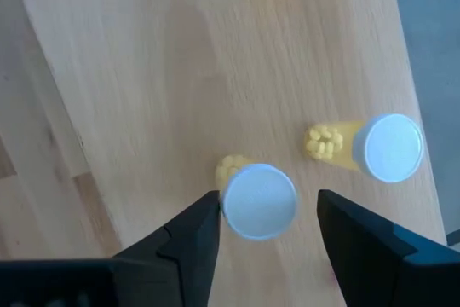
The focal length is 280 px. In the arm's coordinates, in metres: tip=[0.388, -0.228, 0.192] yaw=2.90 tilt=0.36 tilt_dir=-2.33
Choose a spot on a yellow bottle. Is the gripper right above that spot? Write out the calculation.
Yellow bottle: at (259, 202)
Spot straight below the gripper: (273, 201)
Error right in the image ≈ -0.009 m
Error up in the image ≈ 0.003 m
Image right, in the arm's axes = (cos(yaw), sin(yaw)) = (cos(2.90), sin(2.90)) = (-0.971, 0.239)
Image up, in the arm's axes = (-sin(yaw), cos(yaw)) = (-0.239, -0.971)
Move = error right × image right + error up × image up = -0.009 × (-0.971, 0.239) + 0.003 × (-0.239, -0.971) = (0.008, -0.005) m
New position = tip + move = (0.388, -0.228) + (0.008, -0.005) = (0.396, -0.233) m
Distance to move = √(0.008² + (-0.005)²) = 0.009 m
Lined up (within 0.02 m)? 0.009 < 0.02, so yes
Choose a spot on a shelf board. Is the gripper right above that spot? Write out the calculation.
Shelf board: at (140, 101)
Spot straight below the gripper: (273, 201)
Error right in the image ≈ -0.059 m
Error up in the image ≈ 0.043 m
Image right, in the arm's axes = (cos(yaw), sin(yaw)) = (cos(2.90), sin(2.90)) = (-0.971, 0.239)
Image up, in the arm's axes = (-sin(yaw), cos(yaw)) = (-0.239, -0.971)
Move = error right × image right + error up × image up = -0.059 × (-0.971, 0.239) + 0.043 × (-0.239, -0.971) = (0.047, -0.056) m
New position = tip + move = (0.388, -0.228) + (0.047, -0.056) = (0.435, -0.284) m
Distance to move = √(0.047² + (-0.056)²) = 0.073 m
Lined up (within 0.02 m)? 0.073 ≥ 0.02, so no
